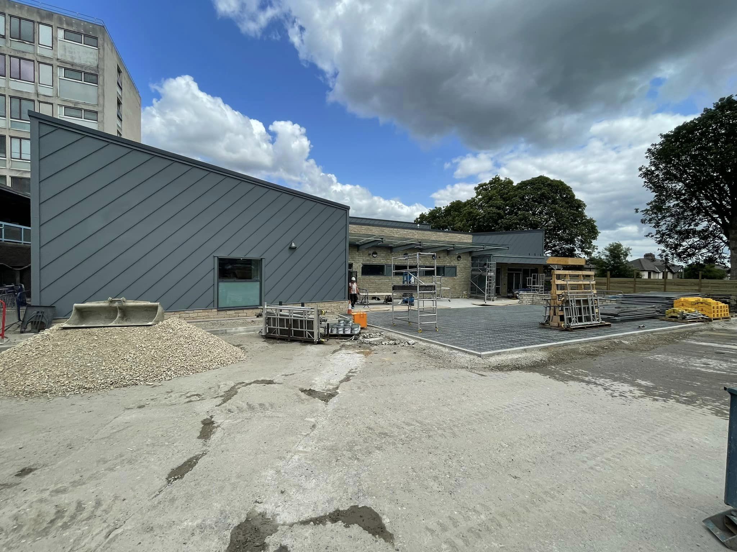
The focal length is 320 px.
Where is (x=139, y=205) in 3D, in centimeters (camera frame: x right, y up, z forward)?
(-688, 212, 954)

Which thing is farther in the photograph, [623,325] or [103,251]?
[623,325]

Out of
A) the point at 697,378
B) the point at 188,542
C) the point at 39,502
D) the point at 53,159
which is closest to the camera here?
the point at 188,542

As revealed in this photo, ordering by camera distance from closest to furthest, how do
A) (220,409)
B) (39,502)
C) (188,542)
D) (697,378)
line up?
(188,542) < (39,502) < (220,409) < (697,378)

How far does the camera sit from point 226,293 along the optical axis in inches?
445

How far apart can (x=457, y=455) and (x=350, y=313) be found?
34.1ft

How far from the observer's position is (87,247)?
28.8ft

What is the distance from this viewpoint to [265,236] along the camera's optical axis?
12109 mm

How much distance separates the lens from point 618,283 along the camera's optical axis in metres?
25.3

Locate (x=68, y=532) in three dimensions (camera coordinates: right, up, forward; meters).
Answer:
(-2.09, -1.79, 2.22)

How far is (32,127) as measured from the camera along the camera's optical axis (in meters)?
8.18

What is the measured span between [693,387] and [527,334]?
15.0 feet

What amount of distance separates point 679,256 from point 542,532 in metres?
41.3

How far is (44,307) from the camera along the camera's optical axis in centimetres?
806

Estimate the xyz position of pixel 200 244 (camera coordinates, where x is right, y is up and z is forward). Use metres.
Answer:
(-5.62, 1.04, 10.63)

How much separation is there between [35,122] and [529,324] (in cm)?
1653

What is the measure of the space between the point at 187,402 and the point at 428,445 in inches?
139

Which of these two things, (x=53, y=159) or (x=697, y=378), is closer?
(x=697, y=378)

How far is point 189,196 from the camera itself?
34.3 ft

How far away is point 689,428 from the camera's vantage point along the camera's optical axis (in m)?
4.00

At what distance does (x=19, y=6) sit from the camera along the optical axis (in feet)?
83.5

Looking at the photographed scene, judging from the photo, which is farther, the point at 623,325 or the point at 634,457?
the point at 623,325

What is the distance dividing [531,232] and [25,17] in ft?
153
